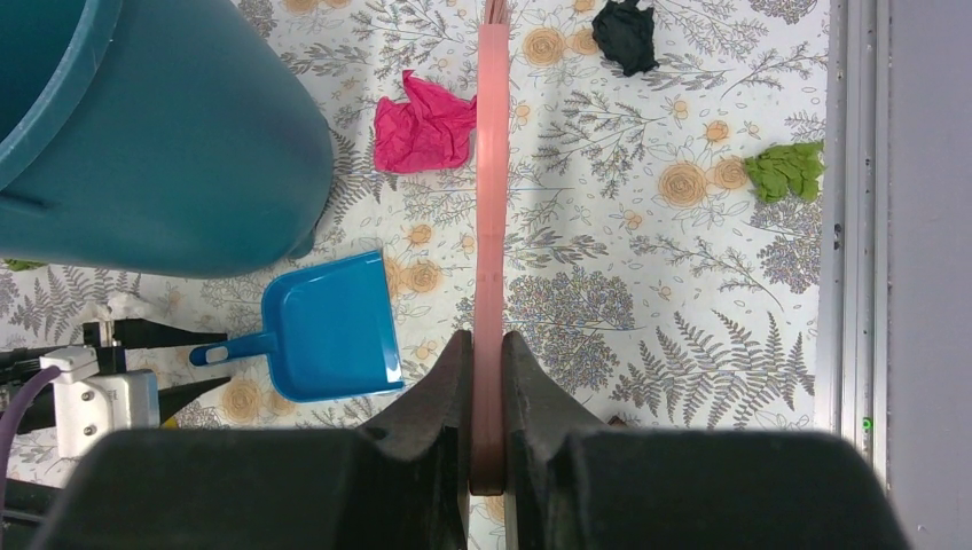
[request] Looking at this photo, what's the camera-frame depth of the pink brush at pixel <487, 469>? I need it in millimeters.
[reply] 117 millimeters
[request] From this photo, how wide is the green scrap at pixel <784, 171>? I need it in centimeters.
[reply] 5.9 centimeters
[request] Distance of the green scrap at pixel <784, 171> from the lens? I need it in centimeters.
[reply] 39.4 centimeters
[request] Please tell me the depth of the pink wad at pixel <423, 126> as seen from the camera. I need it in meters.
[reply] 0.434 meters
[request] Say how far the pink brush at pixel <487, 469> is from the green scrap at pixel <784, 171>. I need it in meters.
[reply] 0.387 meters
